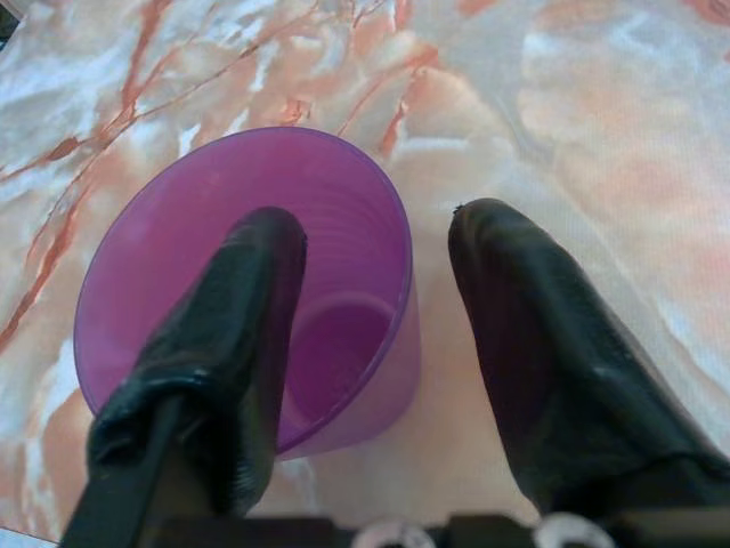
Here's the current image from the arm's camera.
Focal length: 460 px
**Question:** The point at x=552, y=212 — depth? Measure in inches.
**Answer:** 6.3 in

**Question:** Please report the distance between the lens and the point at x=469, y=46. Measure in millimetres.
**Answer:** 213 mm

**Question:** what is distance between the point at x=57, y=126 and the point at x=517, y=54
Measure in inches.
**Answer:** 10.8 in

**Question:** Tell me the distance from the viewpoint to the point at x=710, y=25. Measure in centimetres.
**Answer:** 17.8 cm

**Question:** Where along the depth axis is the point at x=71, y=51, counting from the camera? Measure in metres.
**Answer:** 0.329 m

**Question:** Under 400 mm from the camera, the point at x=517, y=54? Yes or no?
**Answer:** Yes

